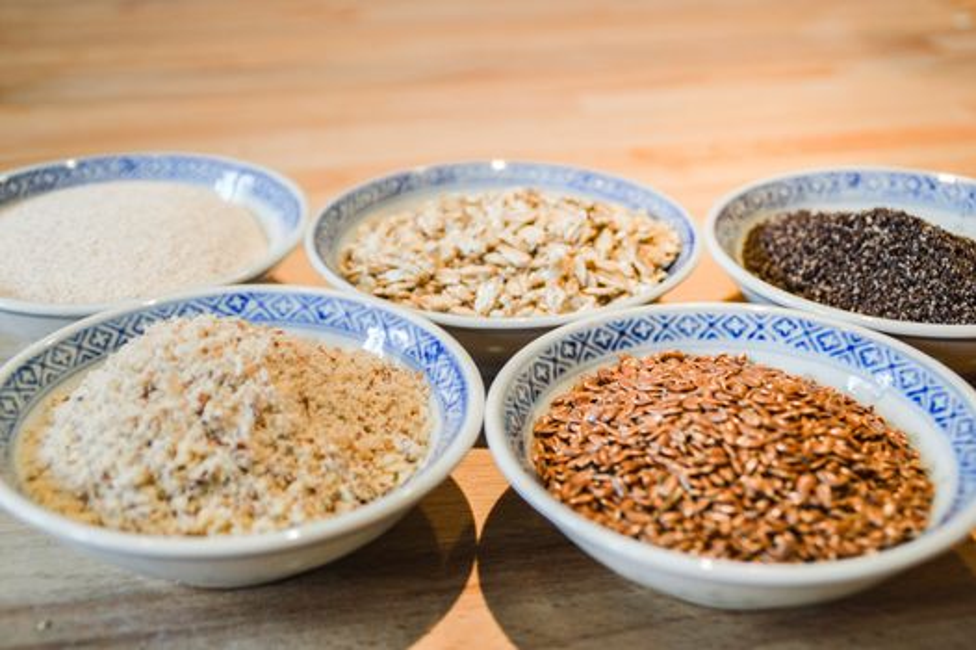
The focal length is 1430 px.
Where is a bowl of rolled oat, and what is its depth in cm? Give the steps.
Position in the image: (503, 246)
Endpoints: (307, 246), (696, 249)
Size in pixels = √((696 − 307)² + (249 − 246)²) = 389 px
Actual size ≈ 9.6 cm
Distance from the camera = focal length × actual size / size in pixels = 1430 × 9.6 / 389 = 35.3 cm
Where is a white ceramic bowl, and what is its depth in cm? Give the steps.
Position in the image: (475, 179)
Endpoints: (308, 231), (698, 246)
Size in pixels = √((698 − 308)² + (246 − 231)²) = 390 px
Actual size ≈ 10.4 cm
Distance from the camera = focal length × actual size / size in pixels = 1430 × 10.4 / 390 = 38.1 cm
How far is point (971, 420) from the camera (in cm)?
28.5
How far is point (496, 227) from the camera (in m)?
0.36
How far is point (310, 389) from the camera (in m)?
0.29
